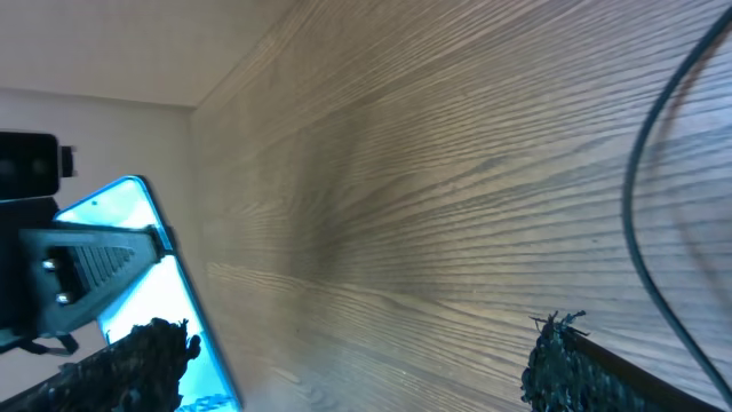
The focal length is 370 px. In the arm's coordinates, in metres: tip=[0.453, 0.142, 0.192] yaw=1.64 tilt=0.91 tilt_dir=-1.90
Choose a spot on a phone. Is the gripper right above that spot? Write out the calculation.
Phone: pixel (120, 206)
Where the gripper would land: (619, 238)
Error right in the image ≈ -0.191 m
Error up in the image ≈ 0.018 m
Image right, in the arm's axes = (cos(yaw), sin(yaw)) = (cos(1.64), sin(1.64)) = (-0.069, 0.998)
Image up, in the arm's axes = (-sin(yaw), cos(yaw)) = (-0.998, -0.069)
Move = error right * image right + error up * image up = -0.191 * (-0.069, 0.998) + 0.018 * (-0.998, -0.069) = (-0.005, -0.192) m
New position = tip + move = (0.453, 0.142) + (-0.005, -0.192) = (0.448, -0.050) m
Distance to move = sqrt((-0.005)^2 + (-0.192)^2) = 0.192 m
Lined up (within 0.02 m)? 0.192 >= 0.02, so no
